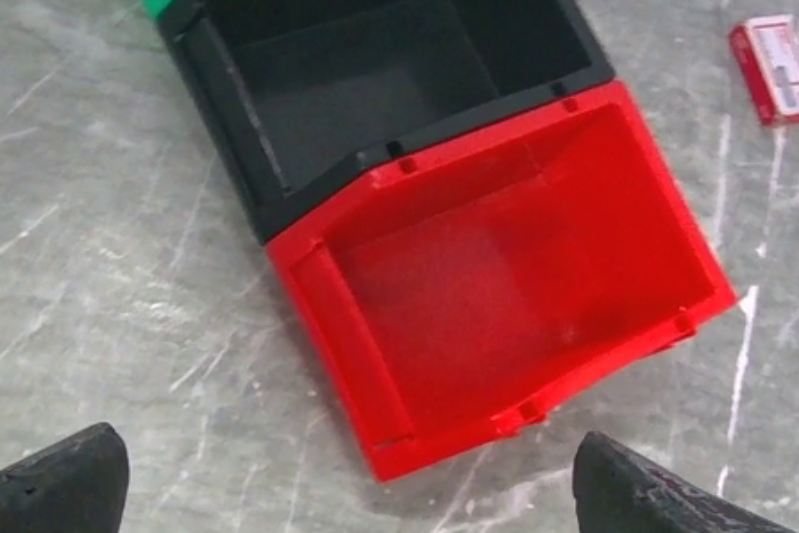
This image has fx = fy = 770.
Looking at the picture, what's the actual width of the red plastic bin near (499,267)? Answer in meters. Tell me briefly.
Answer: Probably around 0.119m.
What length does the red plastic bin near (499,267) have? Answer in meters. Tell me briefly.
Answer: I'd put the red plastic bin near (499,267) at 0.181m.
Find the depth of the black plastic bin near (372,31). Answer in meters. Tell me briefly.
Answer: It's roughly 0.424m from the lens.
